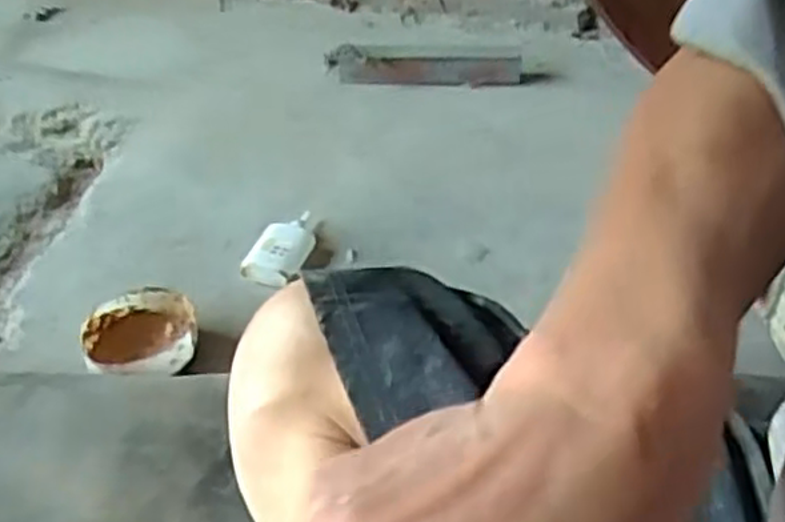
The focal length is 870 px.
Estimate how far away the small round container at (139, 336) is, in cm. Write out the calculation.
Endpoints: (80, 330), (198, 330)
Actual size: about 10.2 cm
Size in pixels = 198 - 80 = 118 px
Distance = focal length * actual size / size in pixels = 870 * 10.2 / 118 = 75.2 cm
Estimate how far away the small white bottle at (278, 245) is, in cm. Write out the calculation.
Endpoints: (309, 212), (258, 283)
Actual size: about 8.7 cm
Size in pixels = sqrt((309 - 258)^2 + (283 - 212)^2) = 87 px
Distance = focal length * actual size / size in pixels = 870 * 8.7 / 87 = 87.0 cm
